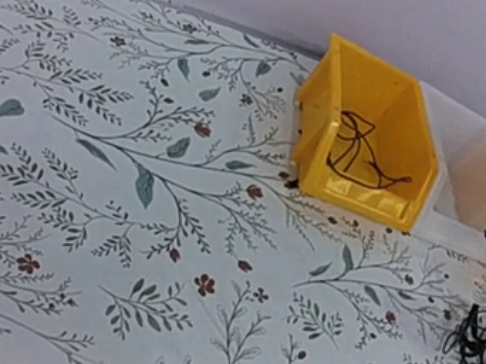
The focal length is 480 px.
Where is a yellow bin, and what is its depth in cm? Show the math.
Location: (363, 154)
Endpoints: (300, 105), (437, 164)
Size in the image = sqrt((437 - 300)^2 + (164 - 105)^2) = 149 px
Actual size: about 15.0 cm
Distance from the camera = focal length * actual size / size in the image = 480 * 15.0 / 149 = 48.3 cm
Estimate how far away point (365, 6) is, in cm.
58.9
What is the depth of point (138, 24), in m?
0.479
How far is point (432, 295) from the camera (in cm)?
45.4
